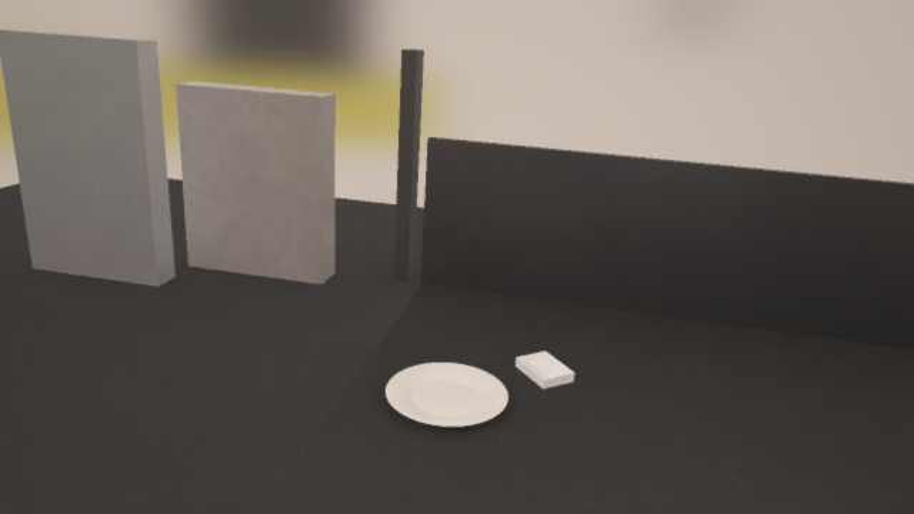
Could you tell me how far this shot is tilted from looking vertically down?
71°
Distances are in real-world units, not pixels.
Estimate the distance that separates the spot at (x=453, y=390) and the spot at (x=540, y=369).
0.178 m
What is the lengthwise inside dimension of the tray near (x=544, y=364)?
0.078 m
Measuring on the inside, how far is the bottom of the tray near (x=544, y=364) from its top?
0.013 m
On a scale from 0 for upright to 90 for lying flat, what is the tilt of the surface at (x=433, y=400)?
90°
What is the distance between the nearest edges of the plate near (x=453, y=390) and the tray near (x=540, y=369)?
0.071 m
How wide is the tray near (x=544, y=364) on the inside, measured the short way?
0.056 m
